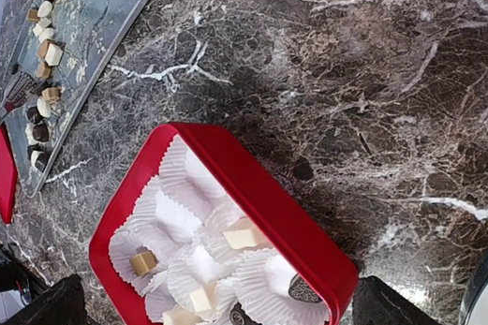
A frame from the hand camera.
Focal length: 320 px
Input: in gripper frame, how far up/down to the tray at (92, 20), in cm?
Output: 6.1 cm up
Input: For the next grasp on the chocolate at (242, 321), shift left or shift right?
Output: Right
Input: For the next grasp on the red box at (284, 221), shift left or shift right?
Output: Right
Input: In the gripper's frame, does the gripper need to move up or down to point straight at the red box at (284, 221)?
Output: Down
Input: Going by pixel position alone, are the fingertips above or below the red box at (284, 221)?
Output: Below
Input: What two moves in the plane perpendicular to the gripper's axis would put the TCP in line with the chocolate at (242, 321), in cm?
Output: 1.9 cm right and 14.5 cm down
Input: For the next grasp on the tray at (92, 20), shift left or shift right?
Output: Left
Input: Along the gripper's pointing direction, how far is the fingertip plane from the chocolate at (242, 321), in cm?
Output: 8.1 cm
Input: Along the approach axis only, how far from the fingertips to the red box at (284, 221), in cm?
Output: 8.9 cm
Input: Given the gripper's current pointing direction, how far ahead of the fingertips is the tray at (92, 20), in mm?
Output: 354 mm
